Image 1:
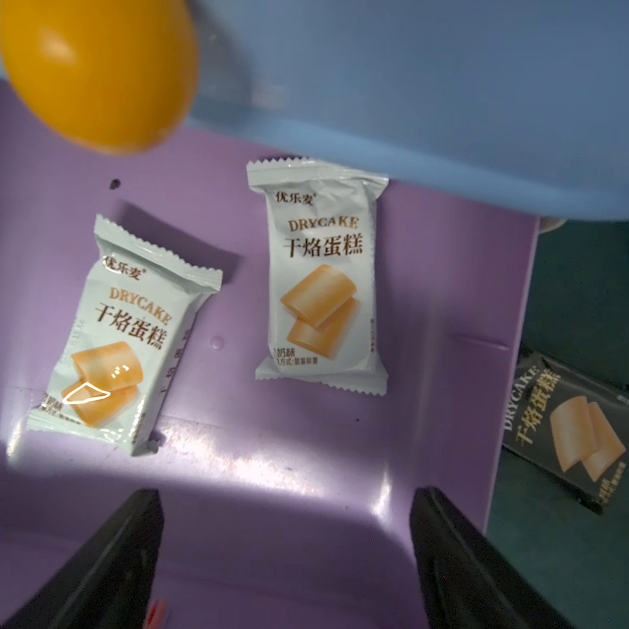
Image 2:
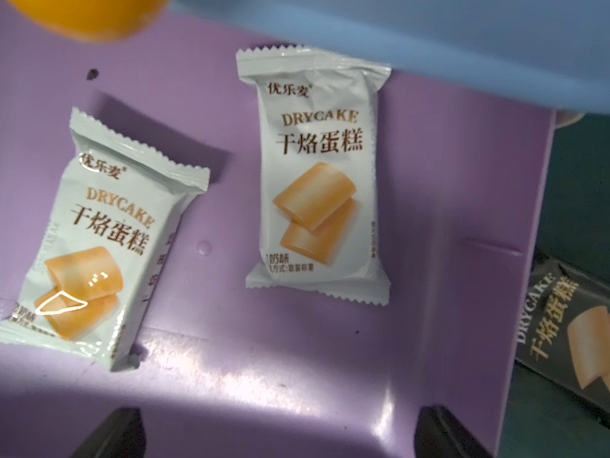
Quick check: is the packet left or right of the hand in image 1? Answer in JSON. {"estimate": "left"}
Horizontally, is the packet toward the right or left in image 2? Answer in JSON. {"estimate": "left"}
